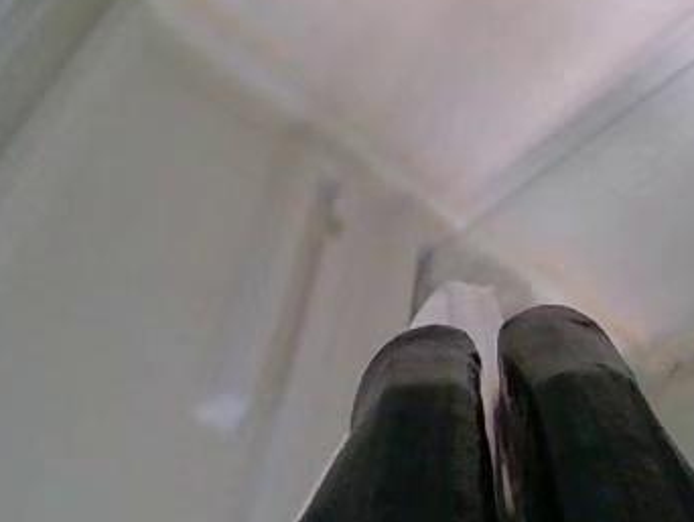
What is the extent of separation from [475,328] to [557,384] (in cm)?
2.4

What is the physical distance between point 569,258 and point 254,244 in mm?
174

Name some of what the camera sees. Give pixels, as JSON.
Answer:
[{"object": "tray", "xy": [455, 309]}]

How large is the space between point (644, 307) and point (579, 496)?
1.382ft

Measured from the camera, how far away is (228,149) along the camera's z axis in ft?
1.295

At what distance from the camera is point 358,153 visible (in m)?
0.428

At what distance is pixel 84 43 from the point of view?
1.214 ft

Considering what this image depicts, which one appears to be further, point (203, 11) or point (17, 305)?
point (203, 11)

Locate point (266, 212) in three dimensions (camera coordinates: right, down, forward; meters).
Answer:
(-0.037, -0.022, 0.390)

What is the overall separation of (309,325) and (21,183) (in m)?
0.129

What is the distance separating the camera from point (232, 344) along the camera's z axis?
338 millimetres

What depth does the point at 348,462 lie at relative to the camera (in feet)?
0.223

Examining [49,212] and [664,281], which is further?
[664,281]

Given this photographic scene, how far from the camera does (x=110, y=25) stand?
15.15 inches

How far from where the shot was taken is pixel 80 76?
36.0 centimetres

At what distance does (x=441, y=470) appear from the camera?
6.3 centimetres

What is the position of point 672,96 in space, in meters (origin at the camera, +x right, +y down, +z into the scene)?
(0.147, -0.074, 0.361)
